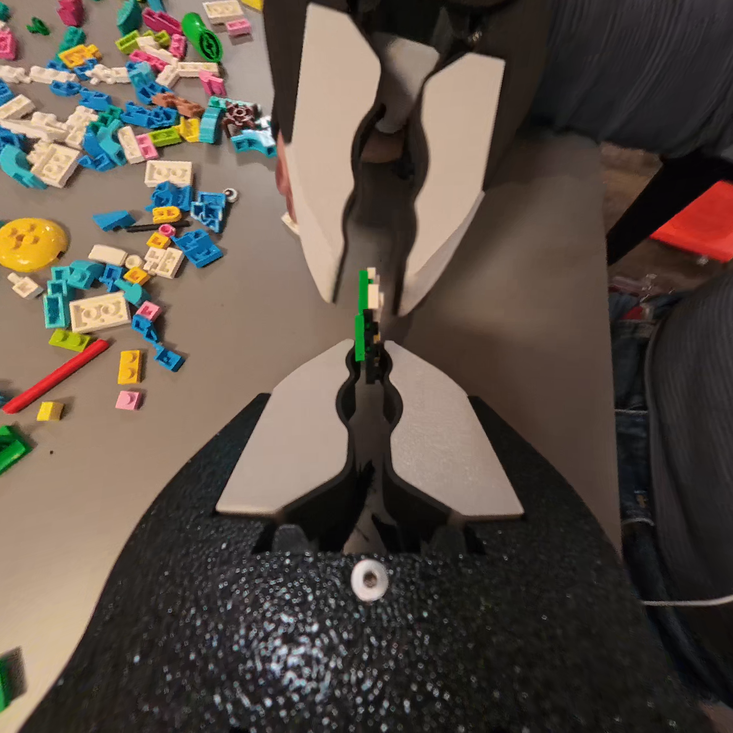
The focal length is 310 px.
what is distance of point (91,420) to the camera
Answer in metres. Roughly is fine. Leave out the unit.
0.14
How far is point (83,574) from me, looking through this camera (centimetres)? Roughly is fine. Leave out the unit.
13
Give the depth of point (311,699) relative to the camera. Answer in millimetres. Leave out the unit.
38
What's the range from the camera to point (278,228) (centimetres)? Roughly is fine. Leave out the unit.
18
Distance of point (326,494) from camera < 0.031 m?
no
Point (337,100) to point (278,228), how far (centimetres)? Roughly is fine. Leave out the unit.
9
